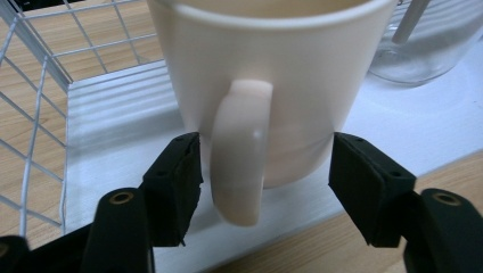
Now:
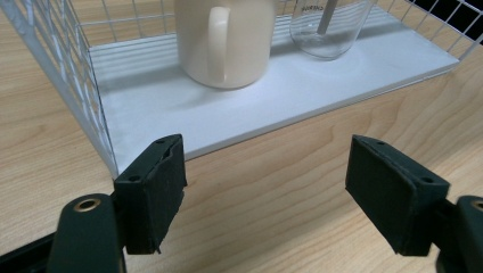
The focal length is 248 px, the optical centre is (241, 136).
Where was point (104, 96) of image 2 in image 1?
[72, 164]
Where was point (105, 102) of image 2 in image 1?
[71, 176]
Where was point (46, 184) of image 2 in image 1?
out of view
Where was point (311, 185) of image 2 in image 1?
out of view
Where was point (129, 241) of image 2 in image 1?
on the gripper
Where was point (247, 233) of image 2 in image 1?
out of view
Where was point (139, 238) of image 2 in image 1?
on the gripper
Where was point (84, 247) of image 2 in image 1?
on the gripper
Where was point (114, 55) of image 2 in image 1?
[98, 94]
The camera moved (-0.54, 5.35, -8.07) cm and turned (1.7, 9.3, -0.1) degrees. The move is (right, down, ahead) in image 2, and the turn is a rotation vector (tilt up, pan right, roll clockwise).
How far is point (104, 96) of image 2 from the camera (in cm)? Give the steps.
Match in image 1: (72, 164)
Lens distortion: small
With the camera's turn undone = (72, 164) rotated by (-1.7, -9.3, 0.1) degrees = (4, 176)
Disparity in x = 4 - 104 = -100 px
Pixels from centre = 4 - 241 = -237 px
Depth = (focal length × move right - pixels from centre × move ahead) / disparity = (248 × (-0.54) - (-237) × (-8.07)) / (-100) = (-133.92 - 1912.59) / (-100) = -2046.51 / (-100) = 20.5 cm
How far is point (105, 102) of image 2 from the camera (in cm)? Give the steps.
Match in image 1: (71, 176)
Lens distortion: small
With the camera's turn undone = (71, 176) rotated by (-1.7, -9.3, 0.1) degrees = (2, 189)
Disparity in x = 2 - 105 = -103 px
Pixels from centre = 2 - 241 = -239 px
Depth = (focal length × move right - pixels from centre × move ahead) / disparity = (248 × (-0.54) - (-239) × (-8.07)) / (-103) = (-133.92 - 1928.73) / (-103) = -2062.65 / (-103) = 20.0 cm
